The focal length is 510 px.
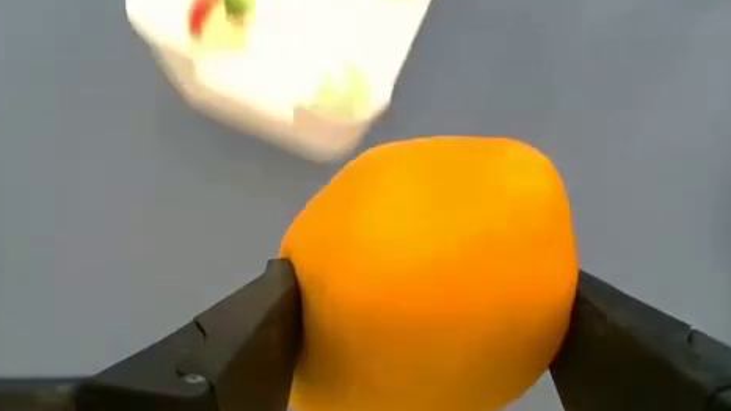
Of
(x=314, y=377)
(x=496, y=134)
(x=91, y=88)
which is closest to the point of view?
(x=314, y=377)

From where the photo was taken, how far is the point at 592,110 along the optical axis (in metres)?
0.364

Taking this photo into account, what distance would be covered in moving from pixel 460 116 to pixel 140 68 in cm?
20.9

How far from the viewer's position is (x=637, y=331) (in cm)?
7.3

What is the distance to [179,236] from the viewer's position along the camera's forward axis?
290mm

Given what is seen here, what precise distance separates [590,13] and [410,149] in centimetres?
36.6

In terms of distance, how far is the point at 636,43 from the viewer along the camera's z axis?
15.32 inches

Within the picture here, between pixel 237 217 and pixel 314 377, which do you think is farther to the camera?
pixel 237 217

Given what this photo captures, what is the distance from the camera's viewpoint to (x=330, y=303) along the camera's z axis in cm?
8.7

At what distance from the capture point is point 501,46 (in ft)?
1.199

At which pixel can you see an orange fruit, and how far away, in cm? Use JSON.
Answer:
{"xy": [433, 286], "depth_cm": 8.2}

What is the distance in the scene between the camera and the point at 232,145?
31.1cm

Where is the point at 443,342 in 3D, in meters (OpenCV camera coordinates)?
(0.013, 0.022, 0.083)

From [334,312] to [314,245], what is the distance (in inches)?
0.50

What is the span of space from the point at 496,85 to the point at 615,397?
313 millimetres

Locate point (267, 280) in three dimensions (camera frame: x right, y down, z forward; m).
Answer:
(-0.018, 0.014, 0.094)

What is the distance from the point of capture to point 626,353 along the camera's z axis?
6.7 centimetres

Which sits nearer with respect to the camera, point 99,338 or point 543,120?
point 99,338
